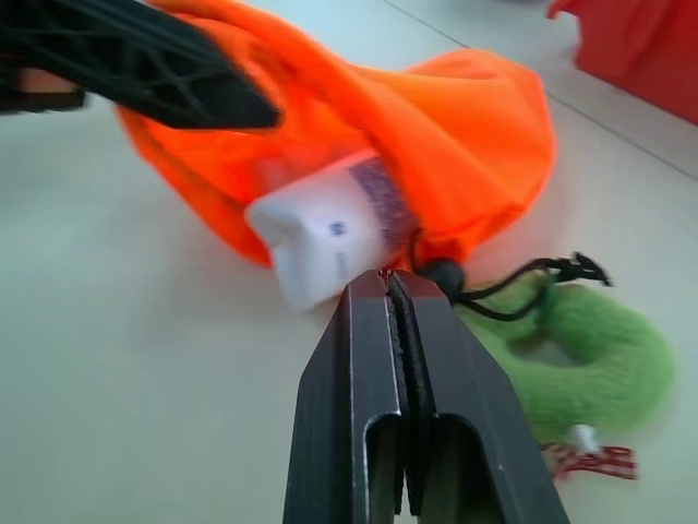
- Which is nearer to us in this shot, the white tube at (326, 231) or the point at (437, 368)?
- The point at (437, 368).
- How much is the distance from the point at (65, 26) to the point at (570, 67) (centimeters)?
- 30.6cm.
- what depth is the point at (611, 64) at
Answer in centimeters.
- 27.6cm.
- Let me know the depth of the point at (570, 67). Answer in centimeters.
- 29.8cm.
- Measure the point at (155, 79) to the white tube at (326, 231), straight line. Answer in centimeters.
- 6.5cm.
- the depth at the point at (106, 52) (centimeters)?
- 11.5cm.
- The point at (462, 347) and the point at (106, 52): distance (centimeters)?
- 11.8cm.
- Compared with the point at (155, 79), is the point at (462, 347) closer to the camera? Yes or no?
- Yes.
